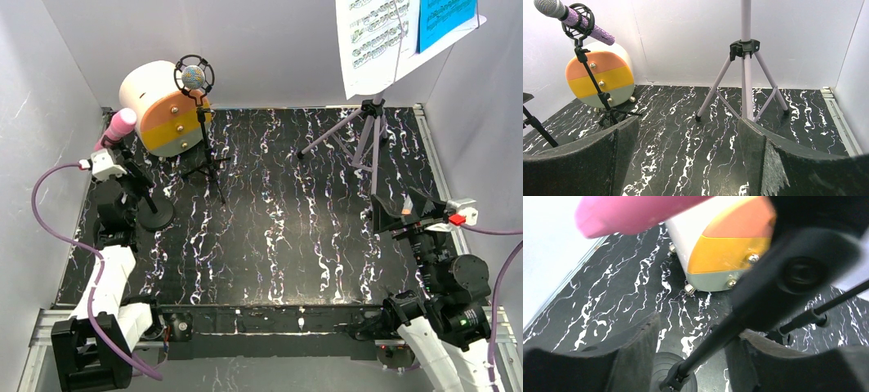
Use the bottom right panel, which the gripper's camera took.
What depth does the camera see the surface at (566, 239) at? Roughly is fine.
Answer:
Roughly 0.32 meters.
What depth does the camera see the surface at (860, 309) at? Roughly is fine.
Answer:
Roughly 0.55 meters.
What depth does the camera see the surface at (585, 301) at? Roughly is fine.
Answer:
Roughly 0.33 meters.
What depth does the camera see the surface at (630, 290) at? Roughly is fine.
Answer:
Roughly 0.37 meters.
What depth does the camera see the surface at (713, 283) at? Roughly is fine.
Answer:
Roughly 0.36 meters.
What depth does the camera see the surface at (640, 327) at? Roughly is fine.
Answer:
Roughly 0.11 meters.
